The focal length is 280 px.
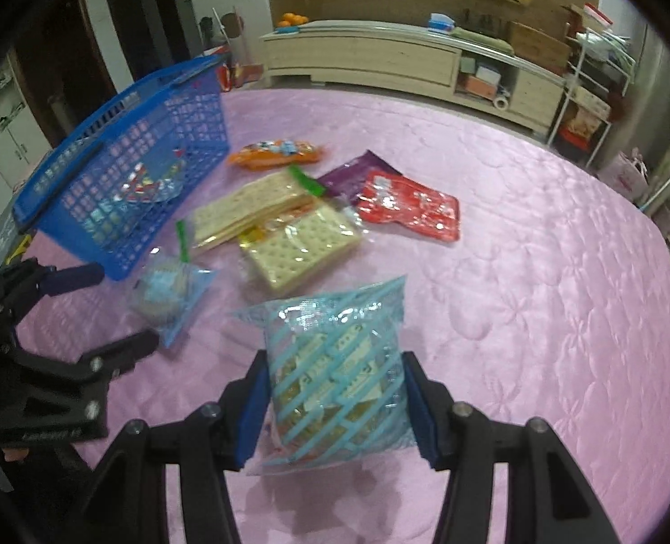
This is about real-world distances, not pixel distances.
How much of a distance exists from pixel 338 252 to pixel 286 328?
108 millimetres

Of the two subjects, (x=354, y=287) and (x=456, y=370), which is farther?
(x=354, y=287)

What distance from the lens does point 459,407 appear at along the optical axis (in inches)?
2.77

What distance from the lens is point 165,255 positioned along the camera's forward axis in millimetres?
219

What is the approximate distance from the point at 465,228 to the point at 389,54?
4.619 ft

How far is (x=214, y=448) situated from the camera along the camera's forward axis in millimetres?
57

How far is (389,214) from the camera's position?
0.226 metres

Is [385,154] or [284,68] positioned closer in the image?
[385,154]

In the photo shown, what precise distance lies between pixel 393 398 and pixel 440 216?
0.178m

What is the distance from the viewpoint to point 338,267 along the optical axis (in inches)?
8.13

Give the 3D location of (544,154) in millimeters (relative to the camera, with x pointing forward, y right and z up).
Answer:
(296, 314, 182)

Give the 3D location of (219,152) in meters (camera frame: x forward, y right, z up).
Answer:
(0.288, -0.138, 0.145)

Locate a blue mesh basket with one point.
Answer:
(155, 129)

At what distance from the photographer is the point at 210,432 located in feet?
0.201

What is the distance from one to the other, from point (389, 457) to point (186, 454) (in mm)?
128

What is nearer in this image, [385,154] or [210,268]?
[210,268]

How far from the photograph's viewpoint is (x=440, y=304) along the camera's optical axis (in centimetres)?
18.7

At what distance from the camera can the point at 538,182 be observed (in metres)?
0.260

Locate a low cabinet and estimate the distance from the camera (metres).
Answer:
(380, 62), 1.137 metres
